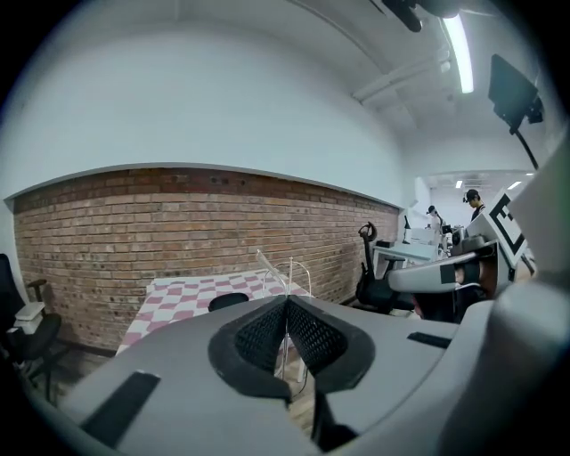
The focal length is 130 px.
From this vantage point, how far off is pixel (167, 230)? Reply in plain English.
The camera is 66 centimetres from pixel (167, 230).

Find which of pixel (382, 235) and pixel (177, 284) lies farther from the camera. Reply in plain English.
Pixel (382, 235) is farther.

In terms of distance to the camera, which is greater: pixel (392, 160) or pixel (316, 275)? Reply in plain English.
The farther one is pixel (392, 160).

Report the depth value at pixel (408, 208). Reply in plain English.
About 217 centimetres from the camera.

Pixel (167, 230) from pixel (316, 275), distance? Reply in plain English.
Best guess: 125 centimetres.

